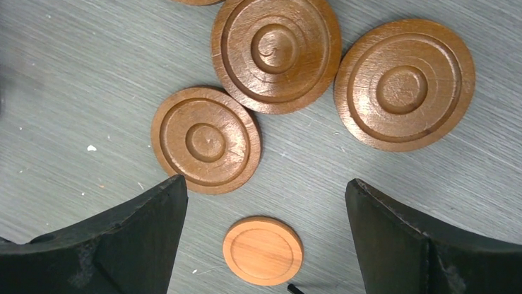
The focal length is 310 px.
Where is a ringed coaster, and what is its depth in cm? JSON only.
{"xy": [405, 78], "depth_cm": 25.0}
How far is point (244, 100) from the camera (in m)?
0.272
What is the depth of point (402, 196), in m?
0.295
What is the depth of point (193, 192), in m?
0.328
